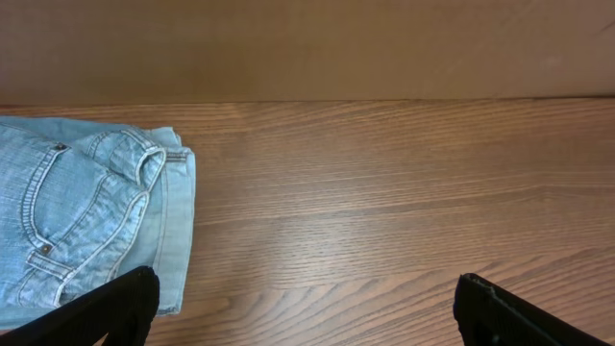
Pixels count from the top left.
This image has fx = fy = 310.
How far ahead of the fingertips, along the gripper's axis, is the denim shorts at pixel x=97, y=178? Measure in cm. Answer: about 21.7 cm
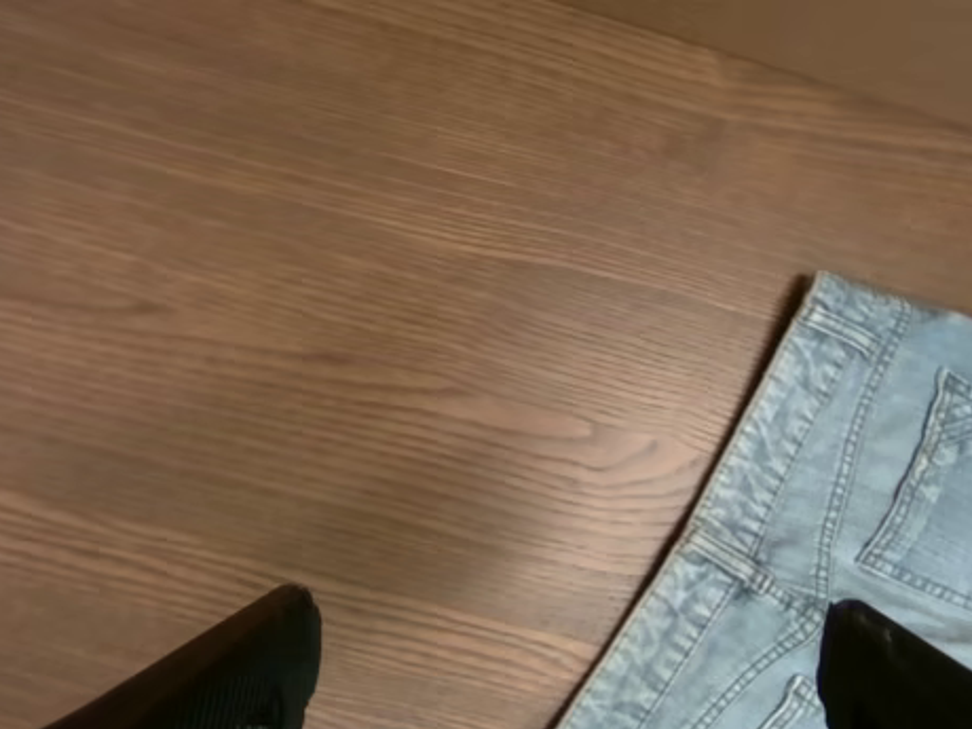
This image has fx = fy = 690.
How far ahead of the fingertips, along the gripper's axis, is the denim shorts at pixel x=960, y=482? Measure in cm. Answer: about 28.2 cm
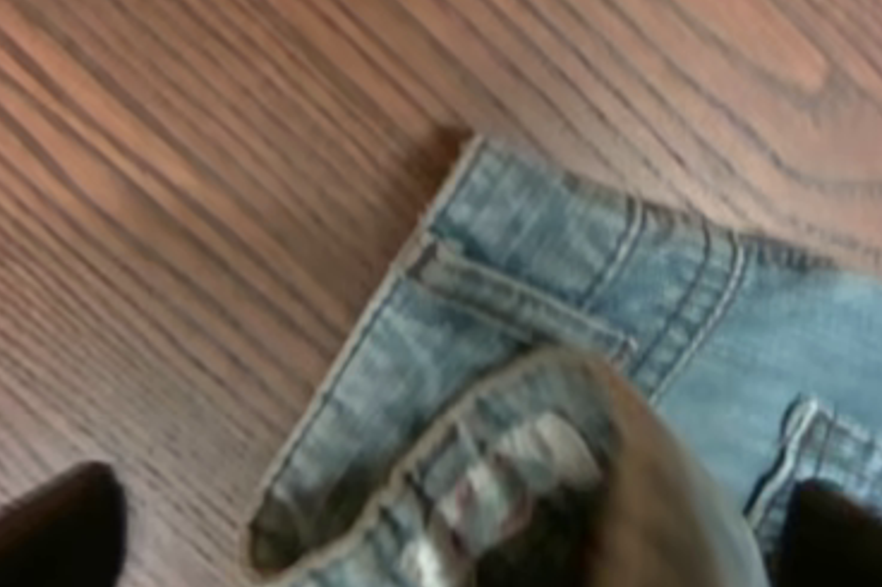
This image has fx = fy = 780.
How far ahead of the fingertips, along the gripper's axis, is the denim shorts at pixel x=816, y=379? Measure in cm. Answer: about 8.6 cm
